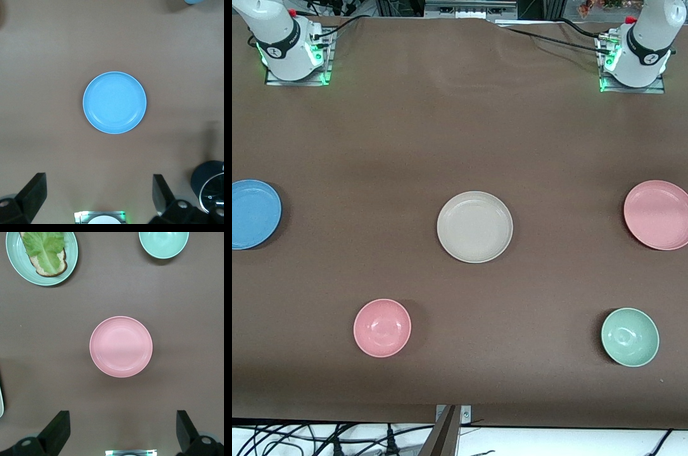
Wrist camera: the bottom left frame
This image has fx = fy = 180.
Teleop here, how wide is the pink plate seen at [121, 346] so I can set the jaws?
19.7 cm
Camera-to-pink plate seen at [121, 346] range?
59.3 cm
